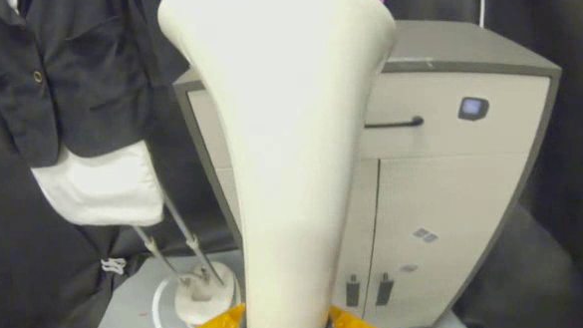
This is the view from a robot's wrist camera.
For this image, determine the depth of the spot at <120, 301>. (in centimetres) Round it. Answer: About 107 cm.
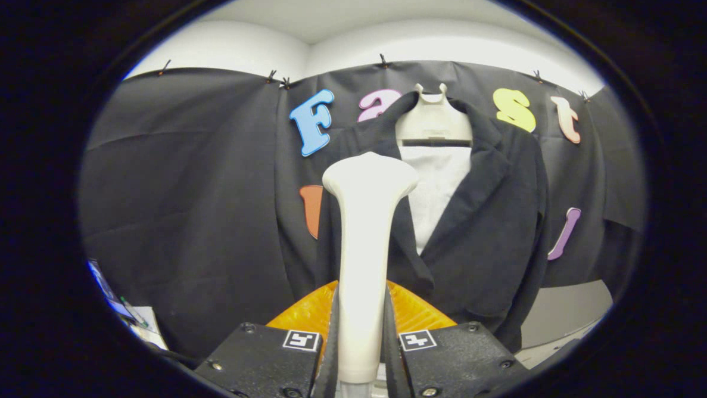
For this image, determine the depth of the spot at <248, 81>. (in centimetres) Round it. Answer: About 70 cm.
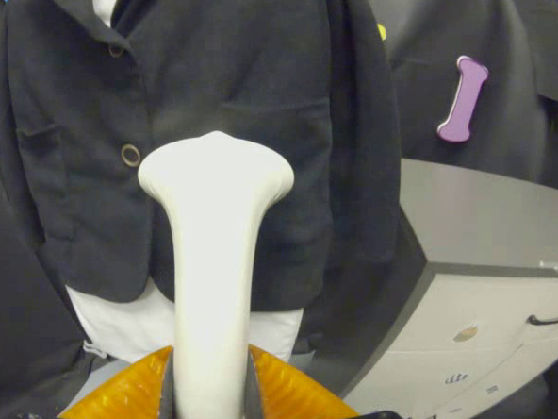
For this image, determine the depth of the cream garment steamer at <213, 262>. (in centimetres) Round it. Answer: About 13 cm.
